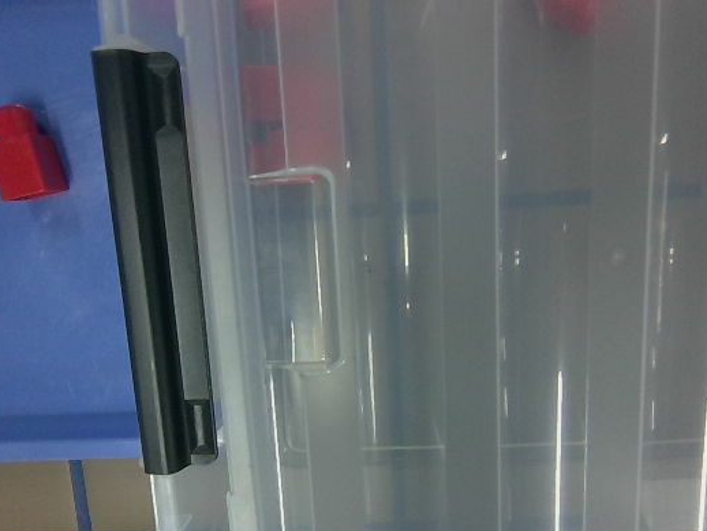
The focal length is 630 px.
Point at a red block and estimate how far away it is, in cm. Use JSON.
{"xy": [21, 153], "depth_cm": 40.1}
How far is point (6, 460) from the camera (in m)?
0.447
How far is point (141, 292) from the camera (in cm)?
26.1
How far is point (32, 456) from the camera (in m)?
0.446
